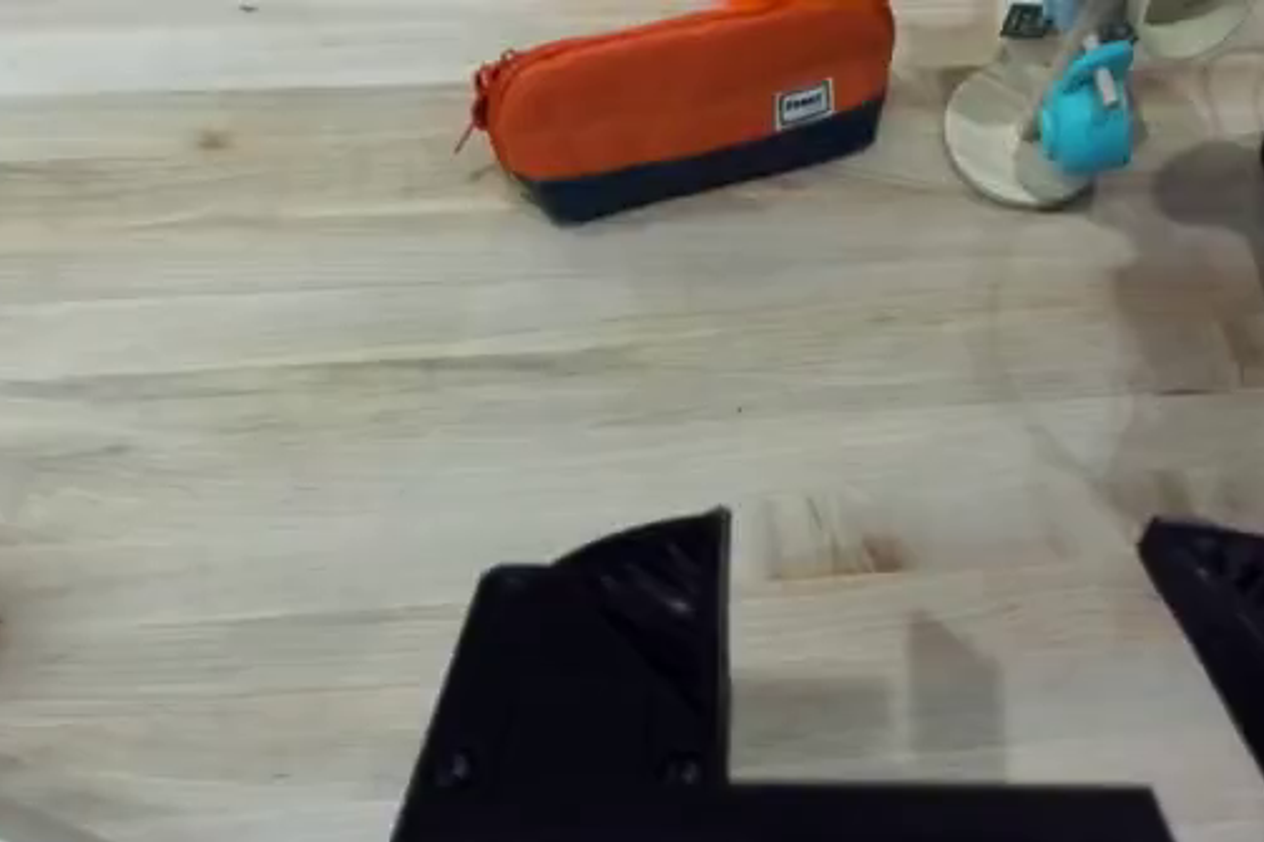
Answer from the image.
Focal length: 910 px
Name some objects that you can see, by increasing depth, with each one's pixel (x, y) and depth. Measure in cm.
- blue toy teapot: [1086, 136]; 48.8 cm
- orange pencil case: [596, 126]; 49.4 cm

